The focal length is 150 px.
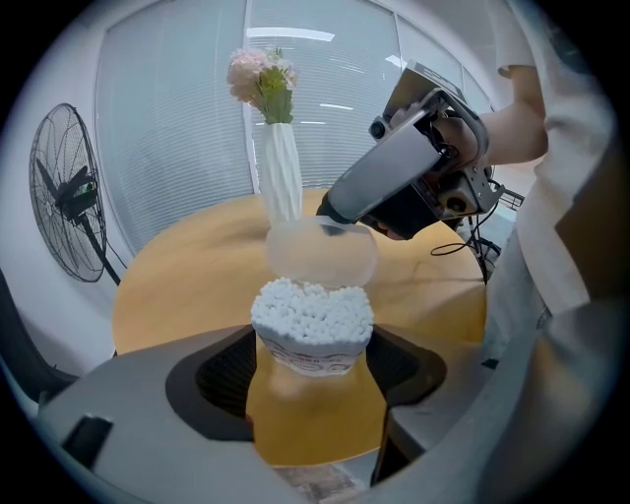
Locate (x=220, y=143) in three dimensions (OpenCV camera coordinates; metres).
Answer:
(-0.525, -0.611, 0.636)

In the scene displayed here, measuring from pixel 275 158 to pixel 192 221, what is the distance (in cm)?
46.3

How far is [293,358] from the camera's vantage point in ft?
0.25

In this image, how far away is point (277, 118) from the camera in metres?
0.18

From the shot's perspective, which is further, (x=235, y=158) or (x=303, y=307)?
(x=235, y=158)

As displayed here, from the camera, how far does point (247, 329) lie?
7.6 cm

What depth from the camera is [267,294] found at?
0.256 feet

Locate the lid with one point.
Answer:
[321,255]

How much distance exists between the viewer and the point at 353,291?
7.9 centimetres

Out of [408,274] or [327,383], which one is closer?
[327,383]

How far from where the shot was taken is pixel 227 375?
51 mm

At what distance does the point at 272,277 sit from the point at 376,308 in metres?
0.14

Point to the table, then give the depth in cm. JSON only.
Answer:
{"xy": [177, 284], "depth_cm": 18.8}

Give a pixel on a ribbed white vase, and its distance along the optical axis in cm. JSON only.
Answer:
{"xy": [280, 178], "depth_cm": 21.9}

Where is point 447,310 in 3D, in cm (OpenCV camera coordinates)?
(16.3, 7.2, 14.0)

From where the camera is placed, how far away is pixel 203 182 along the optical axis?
70.8 centimetres

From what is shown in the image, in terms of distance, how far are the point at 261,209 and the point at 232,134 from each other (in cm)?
57.7

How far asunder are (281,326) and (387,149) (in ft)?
0.35

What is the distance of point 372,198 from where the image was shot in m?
0.08

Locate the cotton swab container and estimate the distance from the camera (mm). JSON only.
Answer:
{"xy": [314, 330], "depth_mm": 63}

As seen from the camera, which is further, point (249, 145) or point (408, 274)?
point (249, 145)
